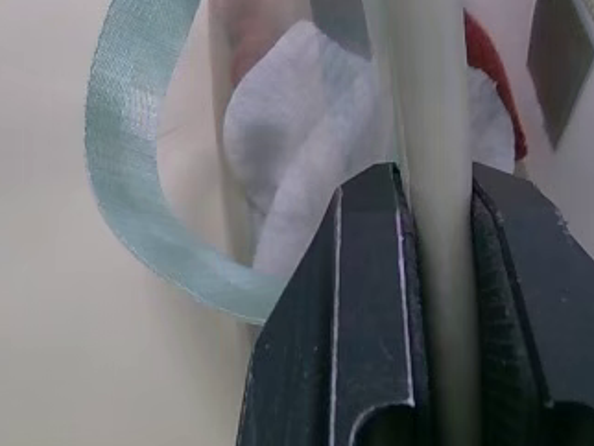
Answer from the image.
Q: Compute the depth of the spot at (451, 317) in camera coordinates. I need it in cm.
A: roughly 7.3 cm
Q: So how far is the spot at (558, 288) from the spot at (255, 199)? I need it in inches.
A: roughly 5.1 in
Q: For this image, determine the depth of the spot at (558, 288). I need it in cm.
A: roughly 6.4 cm
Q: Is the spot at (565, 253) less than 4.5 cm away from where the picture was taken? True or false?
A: false
